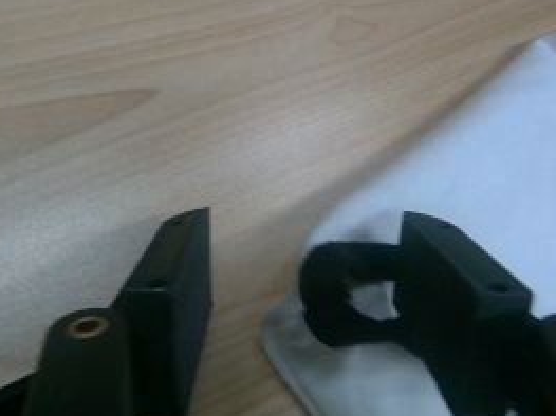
The nearer to the camera, of the point at (159, 362) and the point at (368, 262), is the point at (159, 362).
Measured in 3D, the distance from the point at (159, 362) to the point at (140, 252) is 4.6 cm.
In this photo, of the point at (140, 252) and the point at (318, 140), the one closer to the camera is the point at (140, 252).
The point at (246, 237) has a depth from the camera of 11.7 cm.
The camera depth at the point at (250, 279) is 11.3 cm.
The point at (227, 360) appears at a camera distance of 10.4 cm.
Taking depth into account, the point at (368, 262) and the point at (227, 360) are 3.9 cm apart.
